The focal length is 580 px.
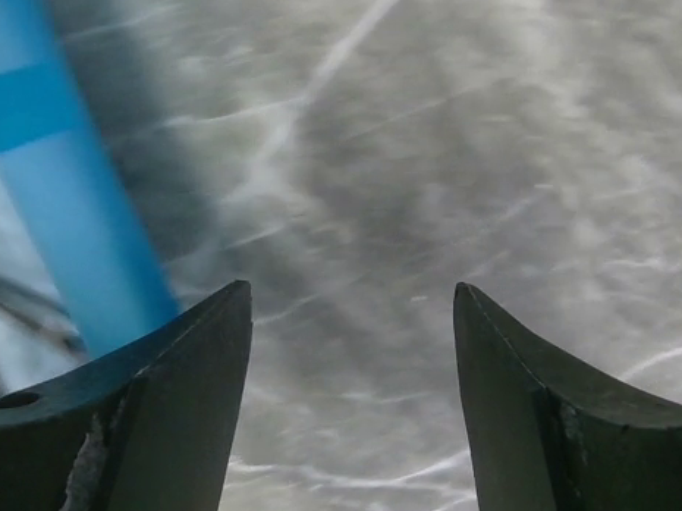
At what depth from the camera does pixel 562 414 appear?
0.222 ft

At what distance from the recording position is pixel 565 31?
138 millimetres

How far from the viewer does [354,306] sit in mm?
167

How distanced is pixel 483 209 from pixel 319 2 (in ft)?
0.226

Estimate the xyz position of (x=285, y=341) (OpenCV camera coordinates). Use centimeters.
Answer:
(-1.6, 2.5, 17.0)

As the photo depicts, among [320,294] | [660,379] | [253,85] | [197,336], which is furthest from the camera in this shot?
[660,379]

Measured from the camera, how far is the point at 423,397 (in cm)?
18.3

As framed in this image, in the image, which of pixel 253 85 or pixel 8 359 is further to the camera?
pixel 8 359

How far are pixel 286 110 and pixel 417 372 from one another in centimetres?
8.9

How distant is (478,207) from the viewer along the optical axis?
15.7 cm

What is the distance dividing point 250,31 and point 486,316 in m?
0.084

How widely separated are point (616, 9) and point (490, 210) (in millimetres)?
60

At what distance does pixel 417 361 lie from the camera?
0.582ft

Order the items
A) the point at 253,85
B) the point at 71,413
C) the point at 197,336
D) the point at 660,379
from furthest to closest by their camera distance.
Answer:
the point at 660,379
the point at 253,85
the point at 197,336
the point at 71,413

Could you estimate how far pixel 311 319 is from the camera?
6.60 inches

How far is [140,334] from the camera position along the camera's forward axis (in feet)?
0.487

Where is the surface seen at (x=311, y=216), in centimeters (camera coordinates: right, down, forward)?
(-0.8, -1.0, 15.4)

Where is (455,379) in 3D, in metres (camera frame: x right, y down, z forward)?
(0.036, 0.039, 0.181)

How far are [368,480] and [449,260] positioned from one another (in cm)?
8.4

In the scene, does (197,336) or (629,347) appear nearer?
(197,336)

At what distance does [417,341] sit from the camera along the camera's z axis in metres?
0.174
